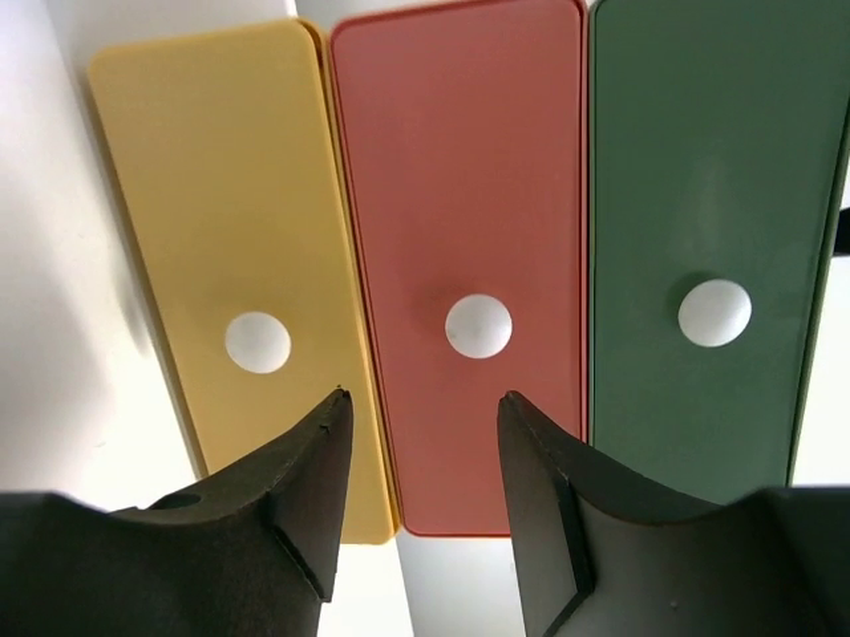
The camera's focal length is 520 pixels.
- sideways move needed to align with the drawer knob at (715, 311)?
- right by 90 mm
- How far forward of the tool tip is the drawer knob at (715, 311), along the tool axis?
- 26 mm
